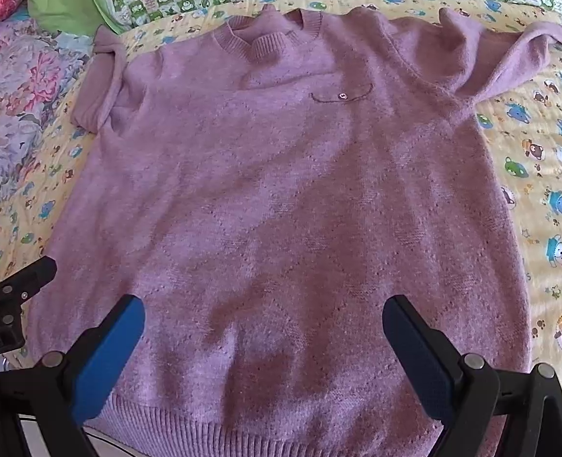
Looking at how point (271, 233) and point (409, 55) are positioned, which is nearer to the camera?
point (271, 233)

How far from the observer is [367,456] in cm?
14.1

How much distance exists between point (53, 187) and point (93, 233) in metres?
0.18

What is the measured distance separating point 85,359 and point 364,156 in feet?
0.86

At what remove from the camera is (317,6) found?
1.325ft

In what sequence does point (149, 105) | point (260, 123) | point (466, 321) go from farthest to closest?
point (149, 105), point (260, 123), point (466, 321)

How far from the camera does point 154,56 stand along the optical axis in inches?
15.89

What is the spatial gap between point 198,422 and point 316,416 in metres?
0.08

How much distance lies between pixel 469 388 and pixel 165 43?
0.60m

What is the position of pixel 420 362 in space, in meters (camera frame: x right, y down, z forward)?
(0.044, 0.042, 0.079)

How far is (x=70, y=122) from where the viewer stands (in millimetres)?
444

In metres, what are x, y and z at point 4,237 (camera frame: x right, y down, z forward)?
(-0.439, 0.023, 0.327)

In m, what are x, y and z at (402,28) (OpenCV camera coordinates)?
(0.172, -0.269, 0.319)

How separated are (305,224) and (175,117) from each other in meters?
0.23

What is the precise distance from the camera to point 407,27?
0.32 metres

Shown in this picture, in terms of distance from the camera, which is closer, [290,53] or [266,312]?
[266,312]

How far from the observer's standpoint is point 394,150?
0.26 meters

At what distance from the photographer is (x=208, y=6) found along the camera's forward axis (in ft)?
1.54

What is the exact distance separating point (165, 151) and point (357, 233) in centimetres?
23.6

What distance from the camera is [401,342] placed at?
0.09m

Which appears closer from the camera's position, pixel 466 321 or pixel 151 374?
pixel 466 321

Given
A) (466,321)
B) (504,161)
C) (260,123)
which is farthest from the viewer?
(260,123)

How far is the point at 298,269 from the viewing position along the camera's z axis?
225 millimetres
